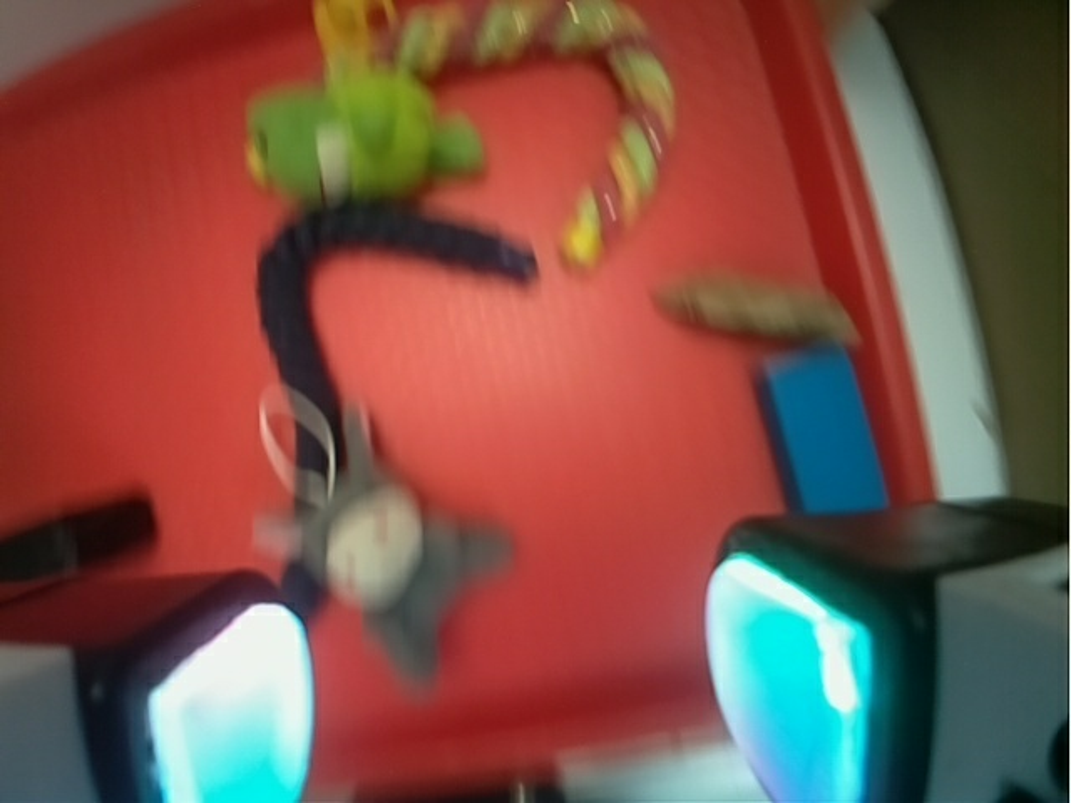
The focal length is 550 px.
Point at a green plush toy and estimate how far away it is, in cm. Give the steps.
Location: (362, 134)
Edge pixels: (347, 76), (375, 198)
Size in the image = sqrt((375 - 347)^2 + (198 - 76)^2) = 125 px
Real size ≈ 3.9 cm
Depth = focal length * real size / size in the image = 550 * 3.9 / 125 = 17.2 cm
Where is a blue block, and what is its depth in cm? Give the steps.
Location: (812, 402)
Edge pixels: (775, 448), (867, 423)
Size in the image = sqrt((867 - 775)^2 + (448 - 423)^2) = 95 px
Real size ≈ 3.4 cm
Depth = focal length * real size / size in the image = 550 * 3.4 / 95 = 19.7 cm
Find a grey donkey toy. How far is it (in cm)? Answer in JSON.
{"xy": [399, 561], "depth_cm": 18.4}
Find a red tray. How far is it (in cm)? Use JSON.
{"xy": [553, 410], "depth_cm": 20.5}
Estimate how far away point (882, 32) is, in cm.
20.2
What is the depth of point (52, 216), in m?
0.21
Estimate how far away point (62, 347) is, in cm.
21.4
